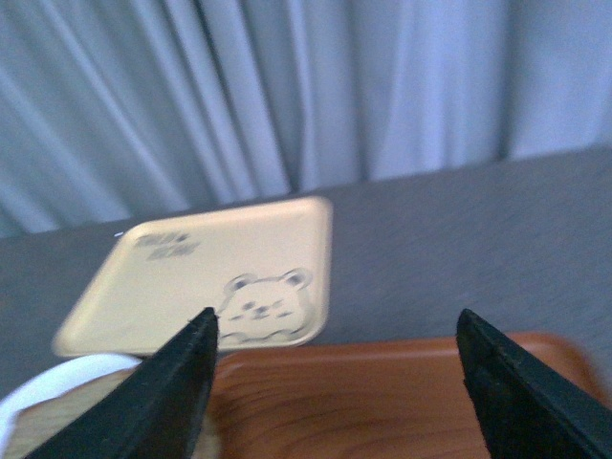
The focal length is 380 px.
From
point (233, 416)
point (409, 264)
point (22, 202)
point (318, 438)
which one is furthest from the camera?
point (22, 202)

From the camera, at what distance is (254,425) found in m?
0.321

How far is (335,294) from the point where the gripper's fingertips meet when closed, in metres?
0.344

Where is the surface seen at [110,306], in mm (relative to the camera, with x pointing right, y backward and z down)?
(-248, -479, 92)

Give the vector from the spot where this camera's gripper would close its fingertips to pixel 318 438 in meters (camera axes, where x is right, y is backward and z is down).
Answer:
(0.002, -0.205, 0.142)

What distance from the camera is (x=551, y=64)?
0.423 meters

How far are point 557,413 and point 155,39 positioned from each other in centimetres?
51.0

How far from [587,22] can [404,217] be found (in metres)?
0.287

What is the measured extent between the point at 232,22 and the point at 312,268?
303 mm

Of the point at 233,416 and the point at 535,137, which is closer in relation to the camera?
the point at 233,416

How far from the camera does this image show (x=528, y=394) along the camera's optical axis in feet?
0.226

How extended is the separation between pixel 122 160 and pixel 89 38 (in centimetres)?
16.1

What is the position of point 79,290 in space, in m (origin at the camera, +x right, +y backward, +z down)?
(-0.308, -0.514, 0.077)

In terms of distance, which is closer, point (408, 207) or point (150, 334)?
point (150, 334)

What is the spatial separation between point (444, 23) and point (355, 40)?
103 mm

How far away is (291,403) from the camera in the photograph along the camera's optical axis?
1.096 ft

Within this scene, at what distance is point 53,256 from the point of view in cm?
59.5

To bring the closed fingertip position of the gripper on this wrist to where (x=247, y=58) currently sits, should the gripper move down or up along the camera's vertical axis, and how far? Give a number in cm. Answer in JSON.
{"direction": "up", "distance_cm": 23.3}

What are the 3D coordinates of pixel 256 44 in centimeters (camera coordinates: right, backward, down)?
(-5.9, -44.9, -22.5)

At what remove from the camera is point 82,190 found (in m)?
0.597

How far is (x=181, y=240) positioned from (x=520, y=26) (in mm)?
513

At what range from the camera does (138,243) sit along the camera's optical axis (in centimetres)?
59.4

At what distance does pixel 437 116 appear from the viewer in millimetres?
492

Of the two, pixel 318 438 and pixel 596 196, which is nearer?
pixel 318 438

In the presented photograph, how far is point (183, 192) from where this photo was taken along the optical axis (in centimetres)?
57.8

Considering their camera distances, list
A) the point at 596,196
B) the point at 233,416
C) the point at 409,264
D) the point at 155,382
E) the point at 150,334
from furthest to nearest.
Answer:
the point at 596,196, the point at 409,264, the point at 150,334, the point at 233,416, the point at 155,382

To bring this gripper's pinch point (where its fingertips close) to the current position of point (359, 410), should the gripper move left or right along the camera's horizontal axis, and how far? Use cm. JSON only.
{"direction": "right", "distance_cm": 3.7}
